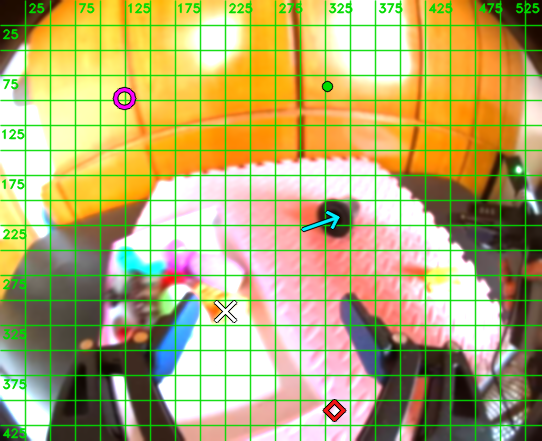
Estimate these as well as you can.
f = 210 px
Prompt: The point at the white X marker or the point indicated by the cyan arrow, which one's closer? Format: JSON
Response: {"estimate": "point at the white X marker"}

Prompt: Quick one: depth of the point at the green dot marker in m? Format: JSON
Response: {"estimate_m": 0.382}

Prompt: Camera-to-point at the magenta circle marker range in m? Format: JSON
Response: {"estimate_m": 0.313}

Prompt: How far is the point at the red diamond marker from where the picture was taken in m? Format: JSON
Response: {"estimate_m": 0.133}

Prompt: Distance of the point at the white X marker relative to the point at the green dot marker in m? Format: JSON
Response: {"estimate_m": 0.497}

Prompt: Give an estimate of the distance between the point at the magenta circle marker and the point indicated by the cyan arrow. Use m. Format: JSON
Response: {"estimate_m": 0.525}

